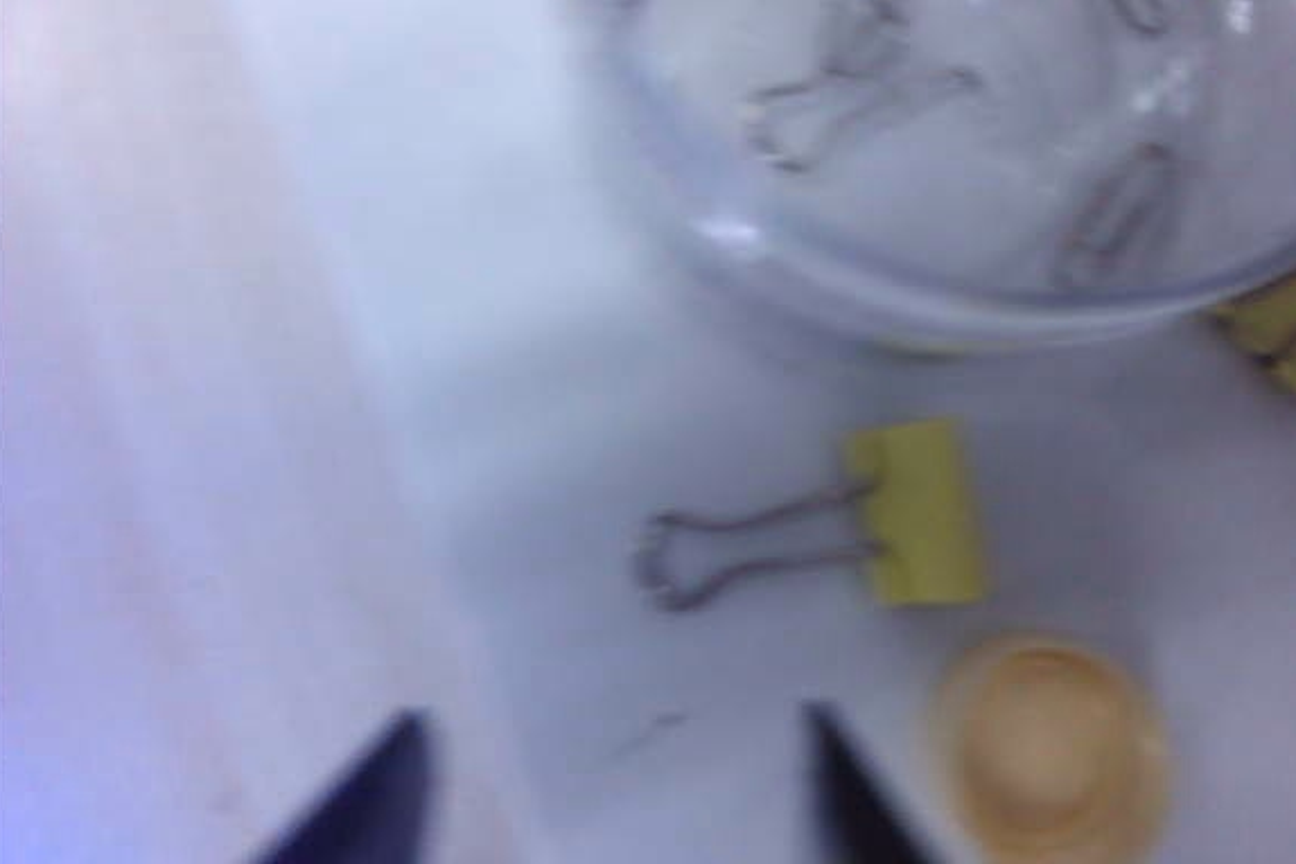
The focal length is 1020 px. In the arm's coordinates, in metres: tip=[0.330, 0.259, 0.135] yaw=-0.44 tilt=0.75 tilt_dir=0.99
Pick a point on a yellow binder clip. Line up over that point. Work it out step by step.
Yellow binder clip: at (908, 486)
Where the gripper would land: (615, 643)
Gap right in the image ≈ 0.041 m
Gap up in the image ≈ 0.023 m
Image right, in the arm's axes = (cos(yaw), sin(yaw)) = (cos(-0.44), sin(-0.44)) = (0.905, -0.426)
Image up, in the arm's axes = (-sin(yaw), cos(yaw)) = (0.426, 0.905)
Move = gap right * image right + gap up * image up = 0.041 * (0.905, -0.426) + 0.023 * (0.426, 0.905) = (0.047, 0.003) m
Goal = tip + move = (0.330, 0.259) + (0.047, 0.003) = (0.377, 0.262) m
Length of the move = sqrt(0.047^2 + 0.003^2) = 0.047 m
Lined up before the move (within 0.02 m)? 0.047 >= 0.02, so no
